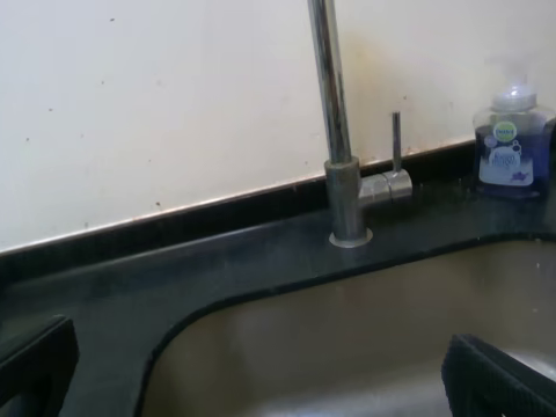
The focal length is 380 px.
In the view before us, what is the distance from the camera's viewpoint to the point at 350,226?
39.3 centimetres

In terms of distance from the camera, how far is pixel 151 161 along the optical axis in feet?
1.479

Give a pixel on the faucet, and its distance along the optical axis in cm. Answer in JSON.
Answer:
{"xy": [337, 116], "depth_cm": 35.7}

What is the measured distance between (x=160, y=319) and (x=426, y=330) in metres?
0.257

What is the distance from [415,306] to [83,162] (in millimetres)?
400

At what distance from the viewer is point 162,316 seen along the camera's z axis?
0.350 m

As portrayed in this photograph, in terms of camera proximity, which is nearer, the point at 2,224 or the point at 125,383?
the point at 125,383

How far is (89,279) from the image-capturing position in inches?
17.30

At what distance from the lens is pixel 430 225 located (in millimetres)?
405

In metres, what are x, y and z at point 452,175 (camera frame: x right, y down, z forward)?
(0.219, -0.042, 0.489)

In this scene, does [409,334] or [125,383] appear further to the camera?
[409,334]

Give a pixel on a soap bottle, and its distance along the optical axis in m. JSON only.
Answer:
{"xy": [513, 144], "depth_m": 0.407}

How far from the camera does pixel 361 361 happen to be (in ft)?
1.230

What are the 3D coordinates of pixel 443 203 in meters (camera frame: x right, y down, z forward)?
(0.187, -0.006, 0.439)

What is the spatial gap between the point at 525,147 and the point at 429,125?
0.354 ft

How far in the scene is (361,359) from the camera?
0.374 metres

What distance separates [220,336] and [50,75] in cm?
33.5

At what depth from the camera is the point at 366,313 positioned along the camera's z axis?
1.198ft

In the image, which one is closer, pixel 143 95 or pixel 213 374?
pixel 213 374
